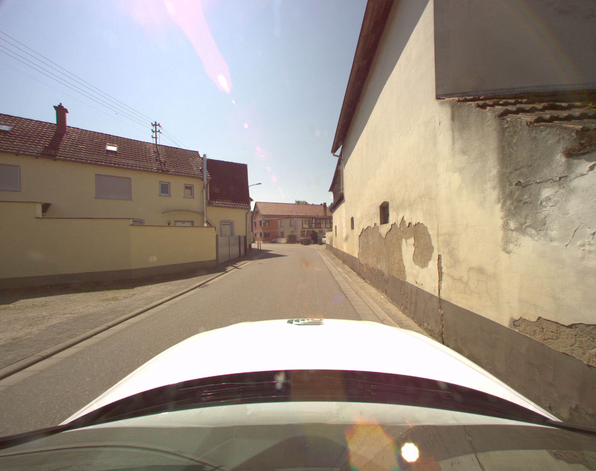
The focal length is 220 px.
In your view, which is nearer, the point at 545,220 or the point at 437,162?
the point at 545,220

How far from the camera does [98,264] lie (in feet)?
26.9

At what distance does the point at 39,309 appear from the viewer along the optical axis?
523cm

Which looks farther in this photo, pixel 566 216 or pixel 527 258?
pixel 527 258

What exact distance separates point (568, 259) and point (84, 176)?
1839cm

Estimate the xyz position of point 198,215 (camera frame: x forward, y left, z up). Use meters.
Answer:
(16.31, 7.58, 1.34)

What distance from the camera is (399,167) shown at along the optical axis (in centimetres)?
404

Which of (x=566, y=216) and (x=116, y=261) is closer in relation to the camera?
(x=566, y=216)

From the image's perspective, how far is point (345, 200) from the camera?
10346 mm

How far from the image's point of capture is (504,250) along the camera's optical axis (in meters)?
1.95

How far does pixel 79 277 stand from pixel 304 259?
10.3 metres

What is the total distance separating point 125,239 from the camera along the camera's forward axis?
853cm

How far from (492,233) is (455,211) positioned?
53cm

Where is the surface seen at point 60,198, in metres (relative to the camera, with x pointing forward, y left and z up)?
(12.09, 13.08, 1.91)

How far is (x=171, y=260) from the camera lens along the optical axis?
32.3 feet

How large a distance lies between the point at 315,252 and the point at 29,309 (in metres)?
15.9

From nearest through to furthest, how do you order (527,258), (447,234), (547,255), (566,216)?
(566,216) < (547,255) < (527,258) < (447,234)

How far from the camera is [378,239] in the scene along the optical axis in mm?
5413

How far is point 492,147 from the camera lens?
201 cm

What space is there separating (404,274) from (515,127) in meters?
2.65

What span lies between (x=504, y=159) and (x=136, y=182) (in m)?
17.5

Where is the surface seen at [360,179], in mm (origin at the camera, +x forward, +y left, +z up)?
(7148, -1871, 1718)

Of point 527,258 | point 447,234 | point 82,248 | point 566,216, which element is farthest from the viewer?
point 82,248
